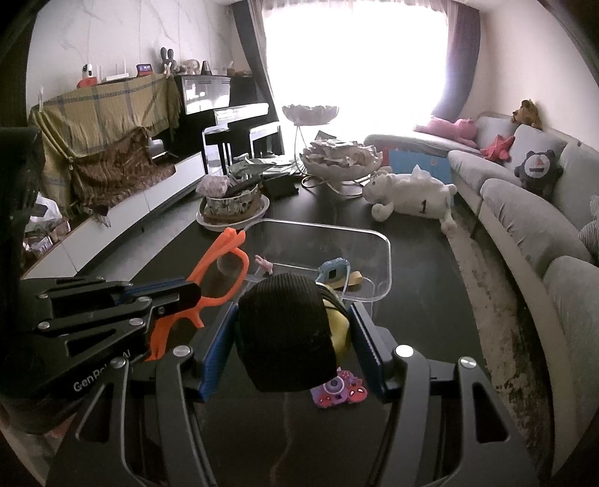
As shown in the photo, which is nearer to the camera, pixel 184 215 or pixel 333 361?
pixel 333 361

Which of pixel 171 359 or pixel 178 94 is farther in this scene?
pixel 178 94

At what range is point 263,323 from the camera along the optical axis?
3.64 inches

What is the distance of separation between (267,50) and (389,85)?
1.553 meters

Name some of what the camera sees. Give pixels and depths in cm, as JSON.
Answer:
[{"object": "bin", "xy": [386, 259], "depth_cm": 31.0}]

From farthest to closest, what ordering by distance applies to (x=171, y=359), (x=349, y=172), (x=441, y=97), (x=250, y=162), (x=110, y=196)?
1. (x=441, y=97)
2. (x=110, y=196)
3. (x=250, y=162)
4. (x=349, y=172)
5. (x=171, y=359)

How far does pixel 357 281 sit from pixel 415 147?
5.918ft

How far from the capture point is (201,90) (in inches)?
64.83

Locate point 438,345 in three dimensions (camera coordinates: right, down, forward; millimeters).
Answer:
(215, 151, 266)

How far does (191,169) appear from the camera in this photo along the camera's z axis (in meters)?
1.641

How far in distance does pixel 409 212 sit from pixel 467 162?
1112mm

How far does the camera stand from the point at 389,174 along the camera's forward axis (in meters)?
0.579

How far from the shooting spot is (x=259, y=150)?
9.059 ft

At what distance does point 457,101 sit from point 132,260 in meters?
3.442

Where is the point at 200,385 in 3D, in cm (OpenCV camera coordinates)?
(-3.1, 4.8, 6.2)

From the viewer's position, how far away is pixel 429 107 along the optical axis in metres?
1.993

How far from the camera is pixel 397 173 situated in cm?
66.2

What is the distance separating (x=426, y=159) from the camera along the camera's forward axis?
66.4cm
